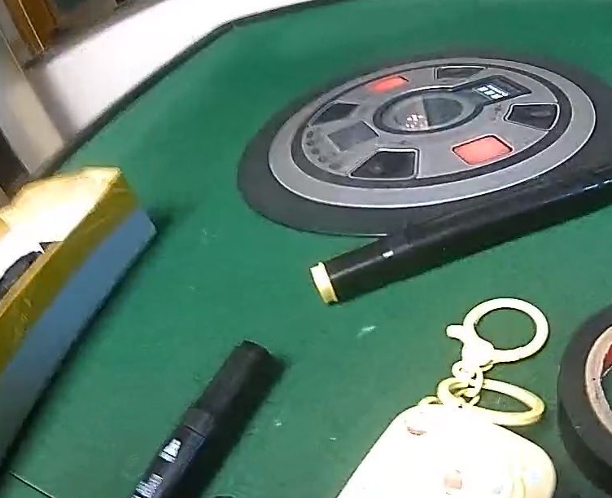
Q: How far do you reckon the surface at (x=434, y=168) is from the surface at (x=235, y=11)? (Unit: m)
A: The distance of the surface at (x=434, y=168) from the surface at (x=235, y=11) is about 1.351 m.
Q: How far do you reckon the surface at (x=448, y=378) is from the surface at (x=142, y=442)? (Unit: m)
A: The distance of the surface at (x=448, y=378) from the surface at (x=142, y=442) is about 0.107 m.
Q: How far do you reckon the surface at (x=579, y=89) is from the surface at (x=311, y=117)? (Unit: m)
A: The distance of the surface at (x=579, y=89) from the surface at (x=311, y=117) is about 0.164 m.
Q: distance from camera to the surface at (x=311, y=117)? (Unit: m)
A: The surface at (x=311, y=117) appears at a camera distance of 0.315 m.
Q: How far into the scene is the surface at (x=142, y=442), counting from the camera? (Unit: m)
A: From the look of it, the surface at (x=142, y=442) is 0.160 m from the camera.
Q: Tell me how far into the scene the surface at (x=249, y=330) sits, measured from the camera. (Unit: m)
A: The camera sees the surface at (x=249, y=330) at a depth of 0.183 m.
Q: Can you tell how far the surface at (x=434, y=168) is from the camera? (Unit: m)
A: The depth of the surface at (x=434, y=168) is 0.223 m.
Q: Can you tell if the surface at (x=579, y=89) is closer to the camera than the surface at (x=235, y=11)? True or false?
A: true
